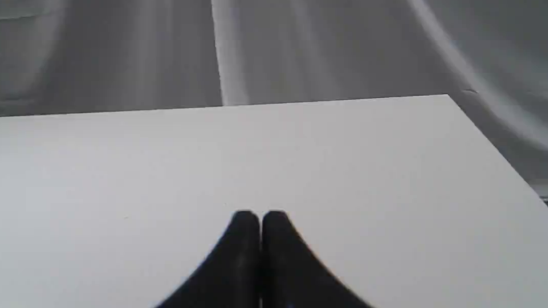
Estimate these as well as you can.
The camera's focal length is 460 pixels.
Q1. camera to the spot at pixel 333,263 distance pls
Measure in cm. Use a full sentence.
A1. By my estimate, the spot at pixel 333,263 is 39.9 centimetres from the camera.

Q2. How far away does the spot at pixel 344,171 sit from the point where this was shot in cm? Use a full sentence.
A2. The range from the camera to the spot at pixel 344,171 is 52.1 centimetres.

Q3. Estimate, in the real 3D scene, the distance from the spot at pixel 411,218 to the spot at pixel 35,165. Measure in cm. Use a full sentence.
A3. The spot at pixel 411,218 and the spot at pixel 35,165 sit about 44.9 centimetres from each other.

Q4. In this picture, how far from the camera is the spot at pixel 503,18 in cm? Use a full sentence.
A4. In this image, the depth of the spot at pixel 503,18 is roughly 127.3 centimetres.

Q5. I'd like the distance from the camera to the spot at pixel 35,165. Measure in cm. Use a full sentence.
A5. The depth at the spot at pixel 35,165 is 57.4 centimetres.

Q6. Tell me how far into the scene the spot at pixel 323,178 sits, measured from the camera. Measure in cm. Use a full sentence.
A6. The spot at pixel 323,178 has a depth from the camera of 51.1 centimetres.

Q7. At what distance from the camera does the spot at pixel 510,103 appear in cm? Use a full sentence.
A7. The distance from the camera to the spot at pixel 510,103 is 139.7 centimetres.

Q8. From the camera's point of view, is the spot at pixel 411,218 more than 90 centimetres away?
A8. no

